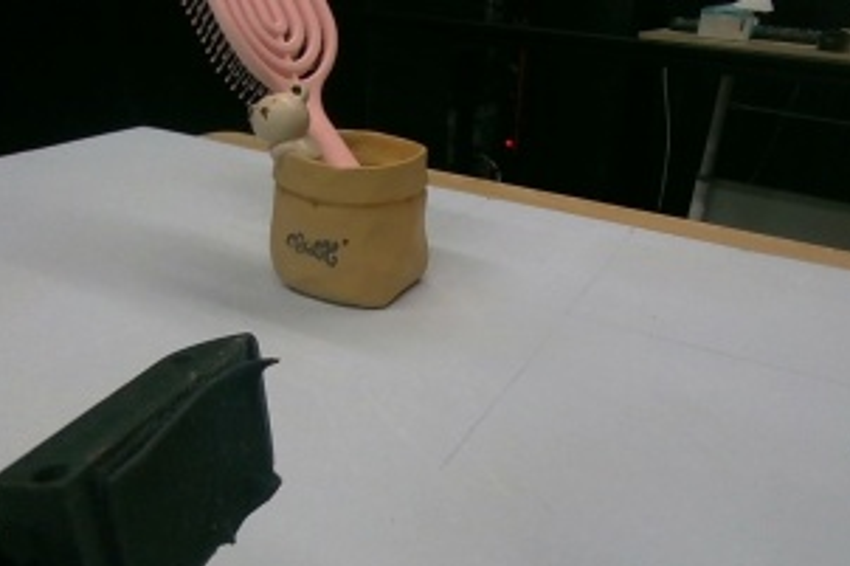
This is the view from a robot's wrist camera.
A gripper closing on the small tan bag-shaped holder needs an opening of about 8 cm.
The segment joining the small tan bag-shaped holder located at (350,254) and the pink hairbrush located at (271,40) has a length of 11 cm.
